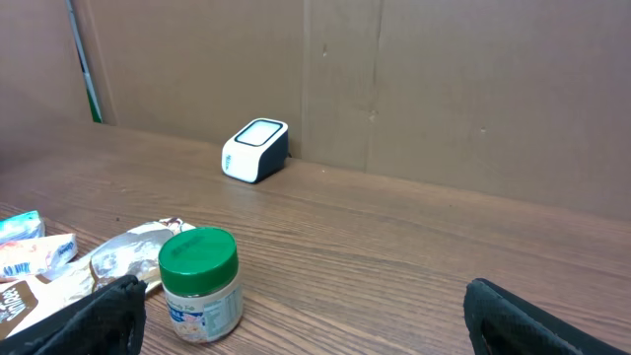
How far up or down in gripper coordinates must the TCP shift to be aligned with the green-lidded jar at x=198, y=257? Down by 10.3 cm.
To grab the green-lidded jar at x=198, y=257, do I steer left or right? left
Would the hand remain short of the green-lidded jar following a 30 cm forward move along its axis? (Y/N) N.
